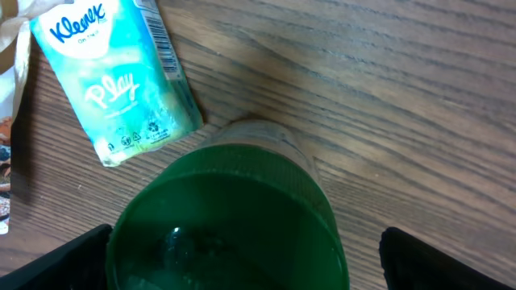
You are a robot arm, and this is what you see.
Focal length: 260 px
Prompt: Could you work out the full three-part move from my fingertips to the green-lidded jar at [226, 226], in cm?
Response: left 0.7 cm; up 2.6 cm; back 2.2 cm

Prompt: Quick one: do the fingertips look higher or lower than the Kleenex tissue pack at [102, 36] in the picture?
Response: lower

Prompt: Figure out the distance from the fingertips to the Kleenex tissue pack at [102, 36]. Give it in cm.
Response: 10.6 cm

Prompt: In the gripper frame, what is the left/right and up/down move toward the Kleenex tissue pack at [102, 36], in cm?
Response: left 6.7 cm; up 6.7 cm

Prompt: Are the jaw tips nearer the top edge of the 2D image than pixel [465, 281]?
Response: yes

